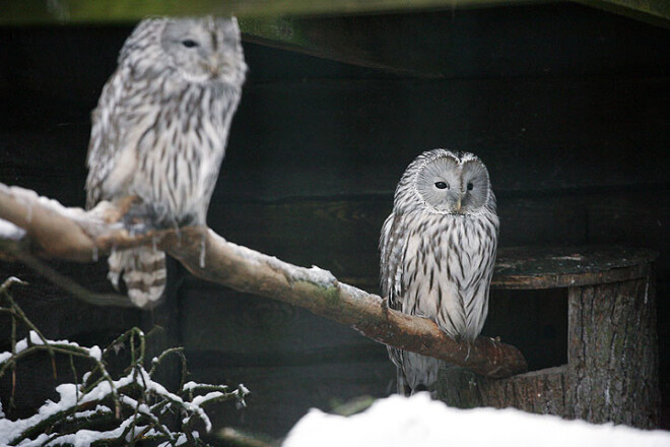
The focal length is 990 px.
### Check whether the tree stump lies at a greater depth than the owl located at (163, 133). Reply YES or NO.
YES.

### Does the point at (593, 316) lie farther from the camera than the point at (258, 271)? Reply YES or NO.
YES.

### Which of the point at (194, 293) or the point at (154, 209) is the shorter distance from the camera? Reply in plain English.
The point at (154, 209) is nearer the lens.

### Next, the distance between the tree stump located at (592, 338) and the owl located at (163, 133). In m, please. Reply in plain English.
Best guess: 1.16 metres.

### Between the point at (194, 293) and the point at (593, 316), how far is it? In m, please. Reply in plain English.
About 0.99 metres, straight-line.

